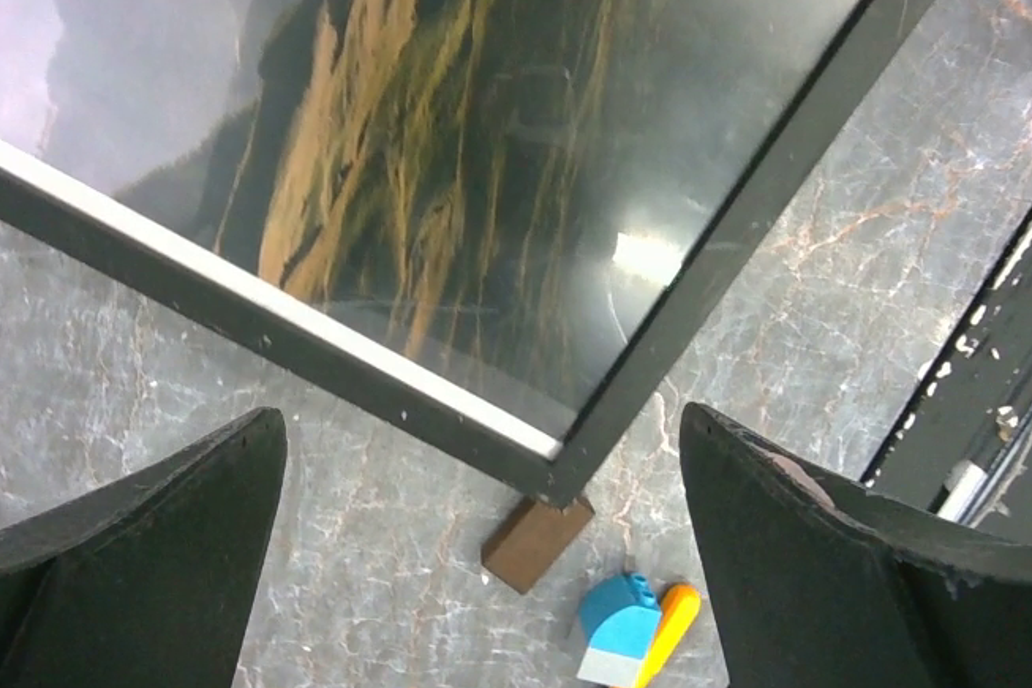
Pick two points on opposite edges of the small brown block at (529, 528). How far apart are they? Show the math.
Actual size: about 3.4 cm
Endpoints: (512, 513), (560, 554)
Size in the image = sqrt((560 - 512)^2 + (554 - 513)^2) = 63 px
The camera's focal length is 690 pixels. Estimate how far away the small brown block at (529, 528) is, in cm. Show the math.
Distance from the camera = focal length * actual size / size in the image = 690 * 3.4 / 63 = 37.2 cm
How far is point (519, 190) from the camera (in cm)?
32.1
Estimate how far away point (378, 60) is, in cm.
30.6
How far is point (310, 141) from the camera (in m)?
0.31
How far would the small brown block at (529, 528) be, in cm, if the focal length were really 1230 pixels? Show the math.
Distance from the camera = focal length * actual size / size in the image = 1230 * 3.4 / 63 = 66.4 cm
